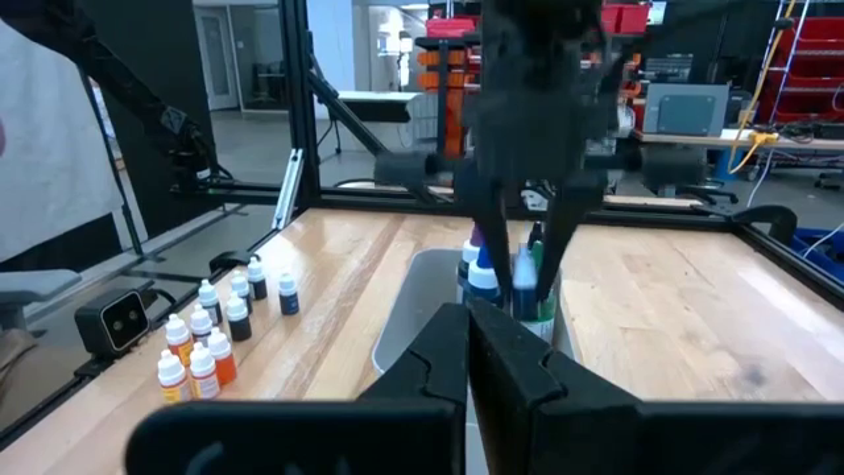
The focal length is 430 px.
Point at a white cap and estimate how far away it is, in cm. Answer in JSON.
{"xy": [172, 370], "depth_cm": 32.4}
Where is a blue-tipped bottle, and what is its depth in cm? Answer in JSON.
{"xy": [482, 279], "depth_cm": 34.5}
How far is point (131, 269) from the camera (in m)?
2.333
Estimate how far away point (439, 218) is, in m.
0.741
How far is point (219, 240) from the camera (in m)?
2.665
